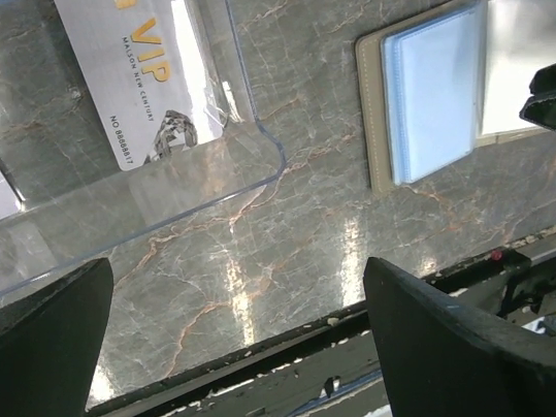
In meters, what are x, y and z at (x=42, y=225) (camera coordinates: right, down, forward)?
(-0.119, 0.009, 0.216)

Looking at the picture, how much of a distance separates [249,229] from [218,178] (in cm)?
4.3

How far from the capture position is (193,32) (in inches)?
7.81

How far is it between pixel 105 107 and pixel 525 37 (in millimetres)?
252

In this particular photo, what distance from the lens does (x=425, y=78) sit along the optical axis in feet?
0.869

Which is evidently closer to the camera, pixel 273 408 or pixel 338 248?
pixel 338 248

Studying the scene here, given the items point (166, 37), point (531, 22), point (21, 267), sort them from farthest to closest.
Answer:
point (531, 22), point (21, 267), point (166, 37)

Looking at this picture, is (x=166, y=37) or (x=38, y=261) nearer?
(x=166, y=37)

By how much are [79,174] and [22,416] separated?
0.149 meters

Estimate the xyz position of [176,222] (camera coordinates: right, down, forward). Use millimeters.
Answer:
(-58, 8, 250)

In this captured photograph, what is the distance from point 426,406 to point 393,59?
198mm

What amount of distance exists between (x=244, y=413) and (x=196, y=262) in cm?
15.9

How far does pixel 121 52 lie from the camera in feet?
0.615

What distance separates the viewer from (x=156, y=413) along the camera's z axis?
1.030ft

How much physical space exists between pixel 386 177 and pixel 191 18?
0.162 m

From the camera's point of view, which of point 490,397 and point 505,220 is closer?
point 490,397

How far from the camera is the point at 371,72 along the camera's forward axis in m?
0.257

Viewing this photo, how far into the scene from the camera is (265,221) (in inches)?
10.91

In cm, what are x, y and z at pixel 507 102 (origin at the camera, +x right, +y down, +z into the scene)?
(14.9, -6.9, 30.4)

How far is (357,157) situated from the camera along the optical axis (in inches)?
11.27

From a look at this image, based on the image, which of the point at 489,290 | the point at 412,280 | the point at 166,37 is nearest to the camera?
the point at 412,280

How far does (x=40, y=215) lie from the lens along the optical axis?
0.213m

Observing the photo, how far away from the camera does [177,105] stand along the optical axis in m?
0.209
